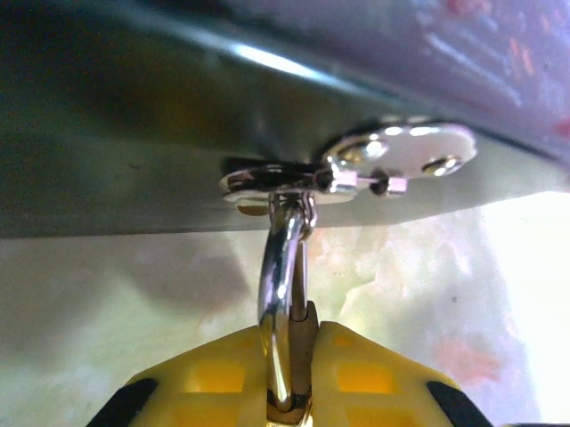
When the hasp at pixel <294, 181> and the point at <555, 404> are compared by camera distance, the farther is the point at <555, 404>.
The estimated distance from the hasp at pixel <294, 181> to the point at <69, 357> is 7 cm.
Looking through the camera, the point at <200, 290> is about 10 cm away.
The camera sees the point at <159, 355> at a depth of 9 cm.
Looking through the camera, the point at <69, 357> is about 8 cm away.
